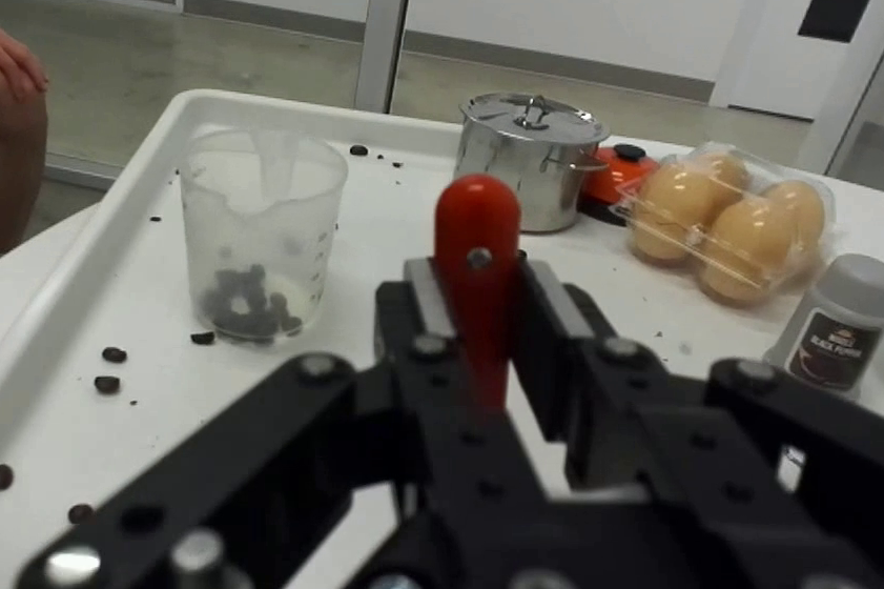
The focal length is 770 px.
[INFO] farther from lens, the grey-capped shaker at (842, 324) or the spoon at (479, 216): grey-capped shaker
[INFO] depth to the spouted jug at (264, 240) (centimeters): 34
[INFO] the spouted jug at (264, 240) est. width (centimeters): 7
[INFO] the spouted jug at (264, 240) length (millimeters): 112
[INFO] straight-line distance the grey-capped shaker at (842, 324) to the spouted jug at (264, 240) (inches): 11
